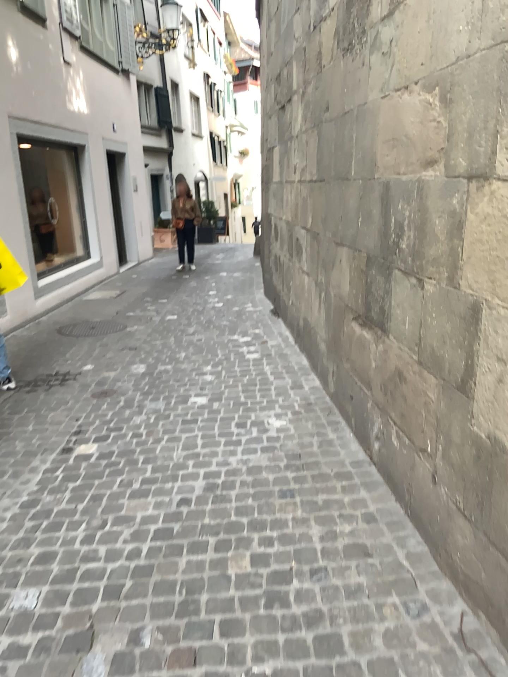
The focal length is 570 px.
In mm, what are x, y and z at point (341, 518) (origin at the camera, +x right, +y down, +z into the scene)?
(375, 794, 2398)

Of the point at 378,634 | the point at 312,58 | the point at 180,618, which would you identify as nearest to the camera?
the point at 378,634

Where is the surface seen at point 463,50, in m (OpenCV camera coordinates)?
(0.64, -0.86, 1.73)

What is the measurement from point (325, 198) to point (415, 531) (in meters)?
2.11

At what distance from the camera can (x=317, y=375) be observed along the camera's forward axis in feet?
13.5

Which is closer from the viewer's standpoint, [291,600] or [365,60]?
[291,600]

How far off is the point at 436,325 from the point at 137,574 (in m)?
1.46

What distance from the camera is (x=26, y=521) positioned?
2.61 meters

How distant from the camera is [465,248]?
1781mm

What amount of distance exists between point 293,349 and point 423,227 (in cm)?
280

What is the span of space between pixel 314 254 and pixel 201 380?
1259 millimetres

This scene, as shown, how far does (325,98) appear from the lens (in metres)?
3.46

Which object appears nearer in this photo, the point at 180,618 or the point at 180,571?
the point at 180,618

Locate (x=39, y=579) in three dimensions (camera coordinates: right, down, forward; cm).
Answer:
(-83, 97, 220)

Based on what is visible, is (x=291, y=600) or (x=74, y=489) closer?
(x=291, y=600)

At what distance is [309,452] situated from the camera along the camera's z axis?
119 inches

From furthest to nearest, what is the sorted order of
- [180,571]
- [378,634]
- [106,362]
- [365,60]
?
[106,362] > [365,60] > [180,571] > [378,634]

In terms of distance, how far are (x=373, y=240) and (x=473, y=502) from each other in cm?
135

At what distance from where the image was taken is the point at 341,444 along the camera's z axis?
121 inches

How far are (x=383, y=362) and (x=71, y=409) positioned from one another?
226cm

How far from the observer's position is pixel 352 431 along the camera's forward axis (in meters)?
3.17

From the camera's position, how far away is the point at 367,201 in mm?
2748

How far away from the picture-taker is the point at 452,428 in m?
1.90
